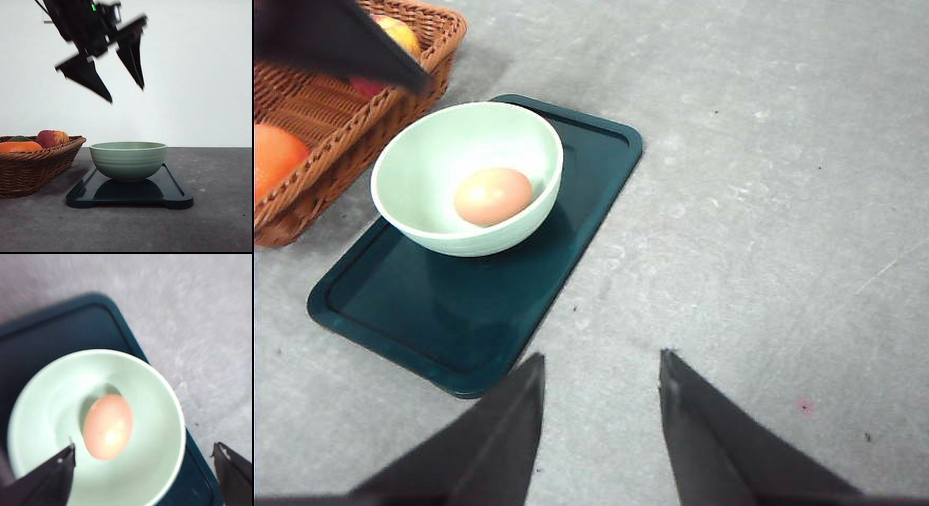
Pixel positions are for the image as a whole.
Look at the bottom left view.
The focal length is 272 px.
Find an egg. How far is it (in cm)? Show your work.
Location: (107, 427)
Endpoints: (98, 459), (118, 394)
Size in the image = √((118 - 98)² + (459 - 394)²) = 68 px
Real size ≈ 6.2 cm
Depth = focal length · real size / size in the image = 272 · 6.2 / 68 = 24.8 cm
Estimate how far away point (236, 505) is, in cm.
10.3
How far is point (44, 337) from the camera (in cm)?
27.5
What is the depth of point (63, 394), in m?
0.245
